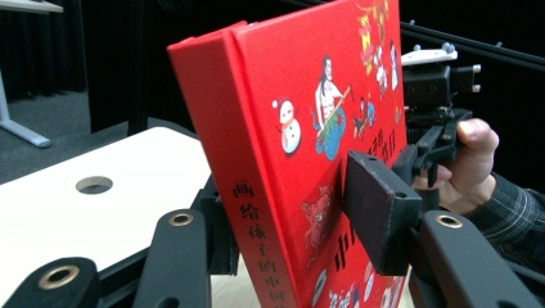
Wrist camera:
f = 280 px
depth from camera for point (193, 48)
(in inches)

About 2.2 in

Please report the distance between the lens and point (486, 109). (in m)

About 1.071 m

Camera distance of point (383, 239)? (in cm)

About 7.6 cm

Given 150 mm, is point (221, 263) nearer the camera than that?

Yes

